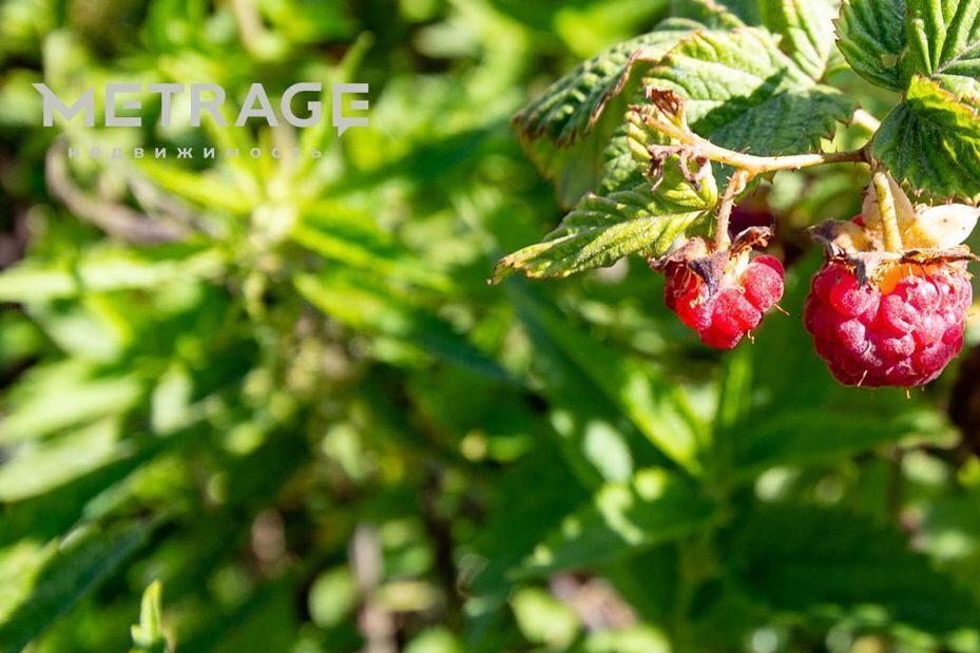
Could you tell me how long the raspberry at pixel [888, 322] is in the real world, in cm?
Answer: 1.8 cm.
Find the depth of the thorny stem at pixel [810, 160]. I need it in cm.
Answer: 18.9 cm.
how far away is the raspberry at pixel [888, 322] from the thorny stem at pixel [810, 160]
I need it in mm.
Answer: 19 mm.
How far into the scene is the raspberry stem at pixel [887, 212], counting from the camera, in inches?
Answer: 7.6 in.
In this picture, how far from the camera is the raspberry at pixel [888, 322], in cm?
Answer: 19.0 cm.
